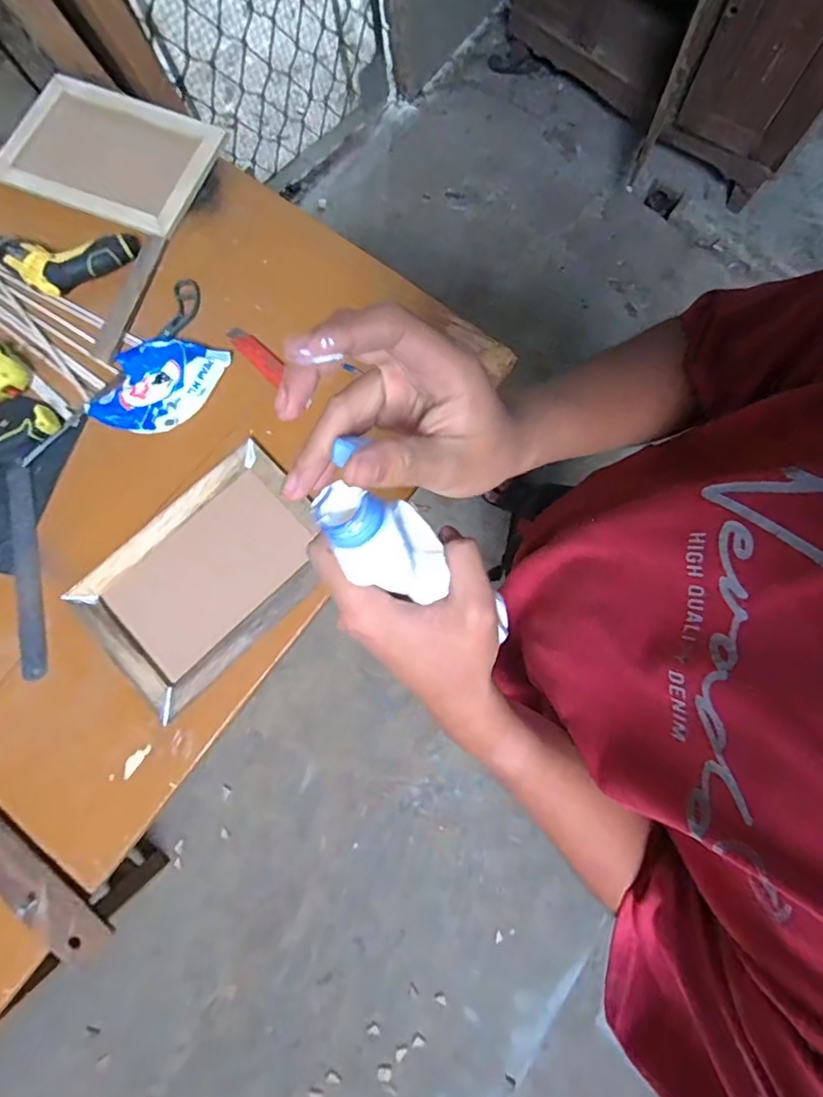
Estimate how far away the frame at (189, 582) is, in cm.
69.6
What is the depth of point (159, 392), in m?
0.729
